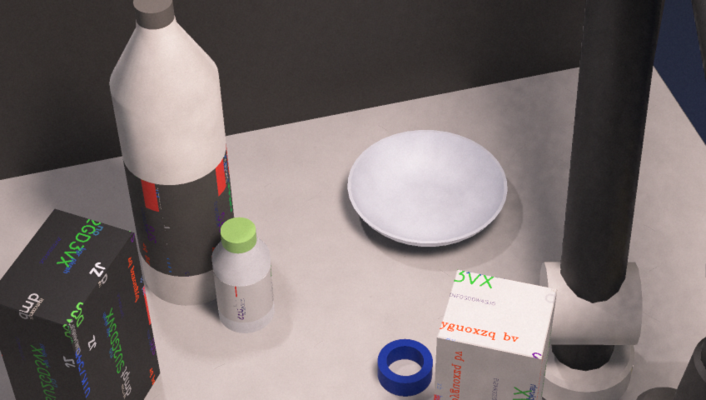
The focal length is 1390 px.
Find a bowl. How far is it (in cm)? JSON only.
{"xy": [427, 187], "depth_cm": 135.3}
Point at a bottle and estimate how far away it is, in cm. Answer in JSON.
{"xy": [172, 153], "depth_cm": 112.2}
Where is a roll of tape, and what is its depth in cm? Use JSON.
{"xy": [407, 353], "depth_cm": 120.6}
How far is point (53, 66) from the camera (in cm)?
129.4
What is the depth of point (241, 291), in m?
1.194
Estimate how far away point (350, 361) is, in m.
1.212
